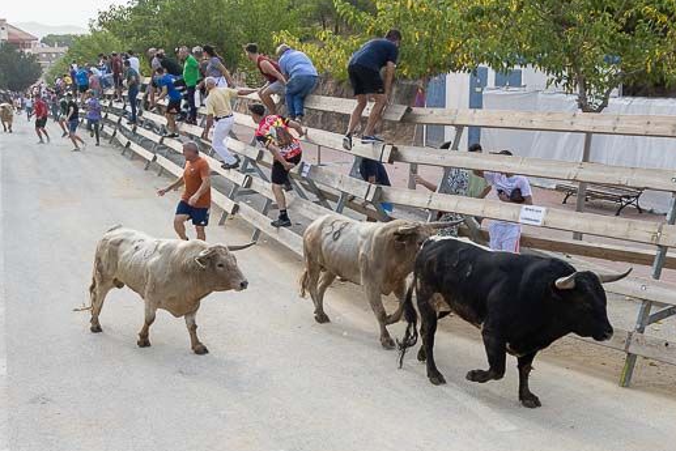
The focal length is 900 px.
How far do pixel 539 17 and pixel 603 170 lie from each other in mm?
10638

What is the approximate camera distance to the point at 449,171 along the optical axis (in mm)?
11413

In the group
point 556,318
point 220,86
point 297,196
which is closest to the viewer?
point 556,318

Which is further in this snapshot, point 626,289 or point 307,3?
point 307,3

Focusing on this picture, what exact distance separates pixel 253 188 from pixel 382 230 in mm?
6957

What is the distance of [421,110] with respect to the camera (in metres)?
12.0

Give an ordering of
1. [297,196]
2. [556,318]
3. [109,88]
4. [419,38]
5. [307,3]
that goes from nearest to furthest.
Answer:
[556,318]
[297,196]
[419,38]
[109,88]
[307,3]

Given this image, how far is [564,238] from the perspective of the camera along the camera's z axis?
15.0 metres

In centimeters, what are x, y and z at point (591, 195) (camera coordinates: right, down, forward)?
(564, -66, 1966)

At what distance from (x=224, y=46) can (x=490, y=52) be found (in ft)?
60.3

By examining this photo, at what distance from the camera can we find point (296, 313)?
11094mm

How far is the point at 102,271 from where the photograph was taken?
10262 mm

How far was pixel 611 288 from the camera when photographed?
28.6ft

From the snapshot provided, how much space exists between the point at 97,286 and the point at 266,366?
2.50m

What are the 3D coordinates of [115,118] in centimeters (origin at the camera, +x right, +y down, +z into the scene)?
(-761, -365, 3205)

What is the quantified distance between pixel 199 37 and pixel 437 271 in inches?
1153

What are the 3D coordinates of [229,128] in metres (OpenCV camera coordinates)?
(-2.04, -1.83, 17.58)

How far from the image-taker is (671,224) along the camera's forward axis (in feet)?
27.2

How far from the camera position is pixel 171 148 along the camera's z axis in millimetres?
25318

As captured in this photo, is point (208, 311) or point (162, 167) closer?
point (208, 311)

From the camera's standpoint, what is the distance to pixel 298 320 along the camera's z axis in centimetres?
1073

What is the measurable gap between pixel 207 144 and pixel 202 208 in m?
7.61

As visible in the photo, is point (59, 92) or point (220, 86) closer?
point (220, 86)
